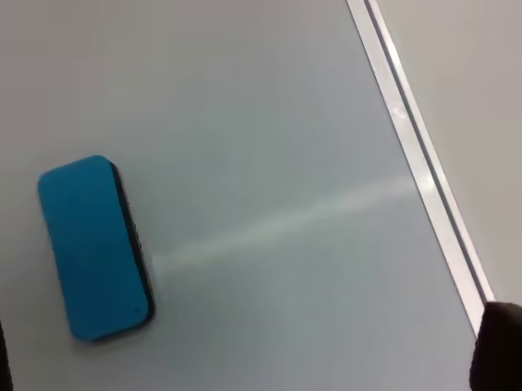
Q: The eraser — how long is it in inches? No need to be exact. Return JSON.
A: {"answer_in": 5}
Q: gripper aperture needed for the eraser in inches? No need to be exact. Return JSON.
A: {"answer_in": 2}
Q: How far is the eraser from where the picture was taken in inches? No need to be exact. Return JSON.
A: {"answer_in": 14}
